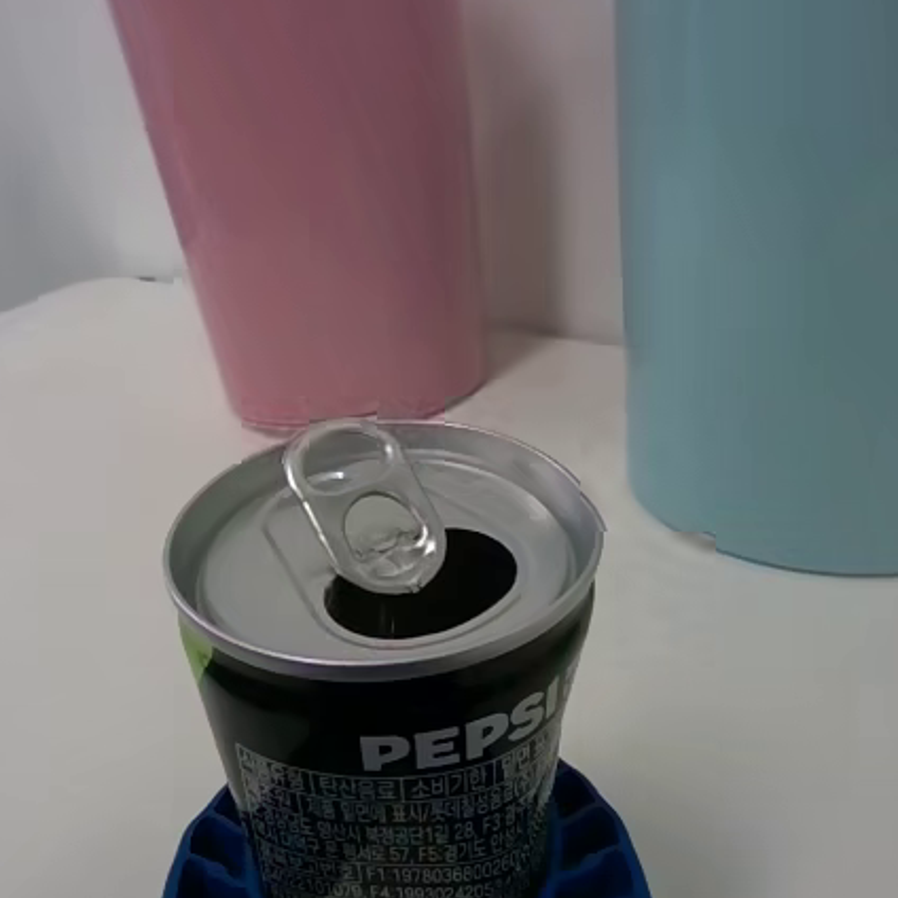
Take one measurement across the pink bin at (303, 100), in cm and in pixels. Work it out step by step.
Actual size ~ 14.5 cm
Edge pixels: (158, 163), (469, 138)
Apparent size = sqrt((469 - 158)**2 + (163 - 138)**2) = 312 px
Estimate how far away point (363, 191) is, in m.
0.366
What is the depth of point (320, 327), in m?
0.396
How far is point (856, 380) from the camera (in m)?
0.239
